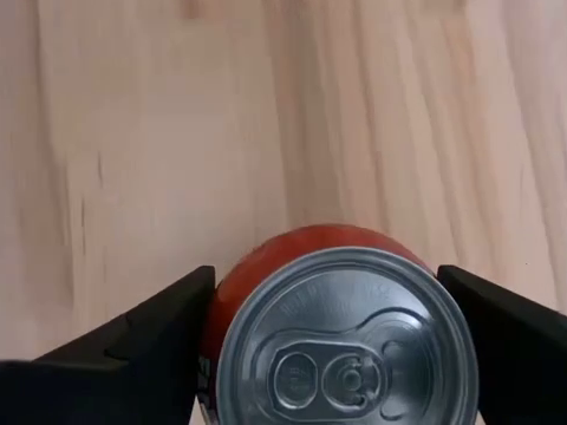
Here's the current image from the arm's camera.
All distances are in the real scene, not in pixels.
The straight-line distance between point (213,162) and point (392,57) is 116 mm.
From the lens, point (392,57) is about 214 mm away.
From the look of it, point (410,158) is 210 mm from the camera.
